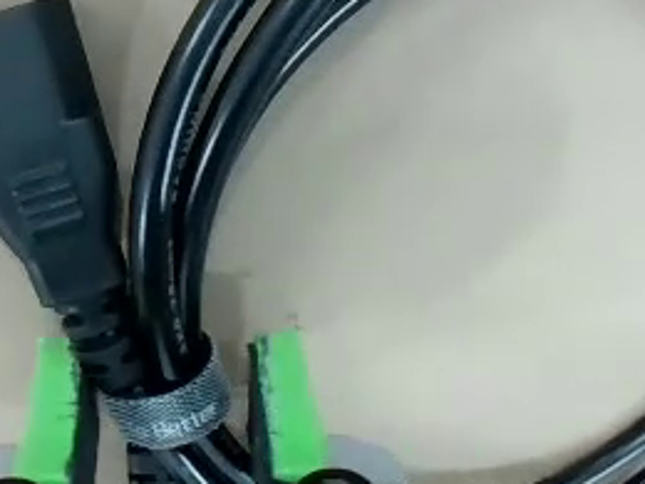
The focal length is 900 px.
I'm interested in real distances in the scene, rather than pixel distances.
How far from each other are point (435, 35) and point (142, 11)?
0.164 ft

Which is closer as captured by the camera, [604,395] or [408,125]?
[408,125]

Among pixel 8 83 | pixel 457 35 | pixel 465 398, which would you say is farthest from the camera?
pixel 465 398

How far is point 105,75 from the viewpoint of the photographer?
0.14 meters

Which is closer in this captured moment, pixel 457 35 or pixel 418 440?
pixel 457 35

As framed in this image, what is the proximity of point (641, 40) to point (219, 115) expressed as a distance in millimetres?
83

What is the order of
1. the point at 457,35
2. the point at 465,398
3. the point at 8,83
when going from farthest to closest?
the point at 465,398
the point at 457,35
the point at 8,83

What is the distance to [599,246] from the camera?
0.18 metres

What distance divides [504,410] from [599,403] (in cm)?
2.4

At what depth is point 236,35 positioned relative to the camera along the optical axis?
0.450 feet

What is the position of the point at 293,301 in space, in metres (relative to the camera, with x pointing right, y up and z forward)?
(-0.005, -0.011, 0.164)

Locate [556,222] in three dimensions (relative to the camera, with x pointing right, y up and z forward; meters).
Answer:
(0.046, 0.004, 0.172)

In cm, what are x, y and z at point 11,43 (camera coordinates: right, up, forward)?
(-4.4, 2.9, 12.1)

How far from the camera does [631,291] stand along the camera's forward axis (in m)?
0.18

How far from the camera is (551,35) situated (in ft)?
0.52

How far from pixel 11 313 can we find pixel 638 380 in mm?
134

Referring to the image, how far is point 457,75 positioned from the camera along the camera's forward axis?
155mm

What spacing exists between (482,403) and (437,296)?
28 mm

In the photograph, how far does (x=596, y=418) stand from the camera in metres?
0.19

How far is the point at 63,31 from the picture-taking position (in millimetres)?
125

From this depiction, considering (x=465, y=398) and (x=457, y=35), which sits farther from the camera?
(x=465, y=398)

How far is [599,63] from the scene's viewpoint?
162 mm

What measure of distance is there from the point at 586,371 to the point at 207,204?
0.10 metres
